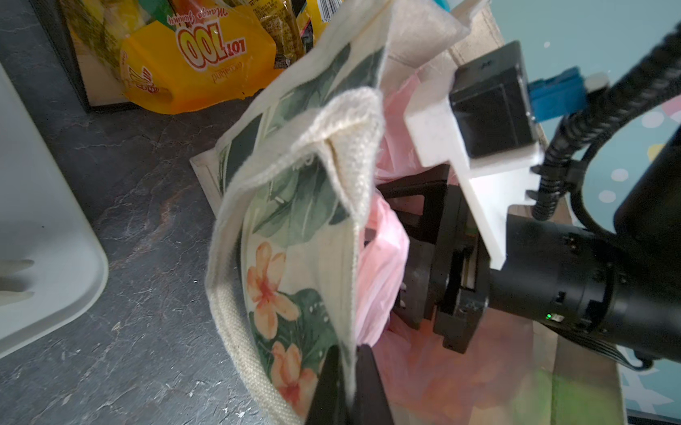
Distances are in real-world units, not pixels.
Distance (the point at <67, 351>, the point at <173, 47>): 23 cm
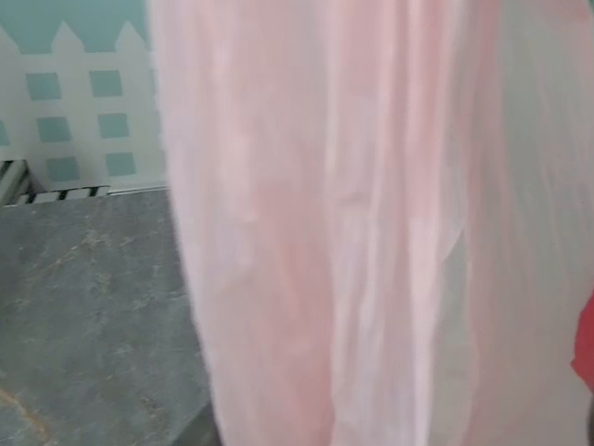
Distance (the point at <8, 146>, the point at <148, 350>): 34 cm
